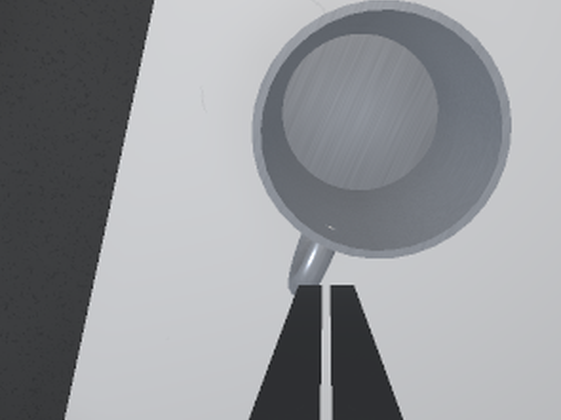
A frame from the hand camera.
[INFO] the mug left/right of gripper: right
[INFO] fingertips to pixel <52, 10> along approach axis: 11.7 centimeters
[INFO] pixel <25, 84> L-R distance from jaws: 15.2 centimeters to the left
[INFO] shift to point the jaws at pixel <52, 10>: 13.4 centimeters to the left; 9.5 centimeters up
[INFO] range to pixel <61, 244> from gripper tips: 18.9 centimeters
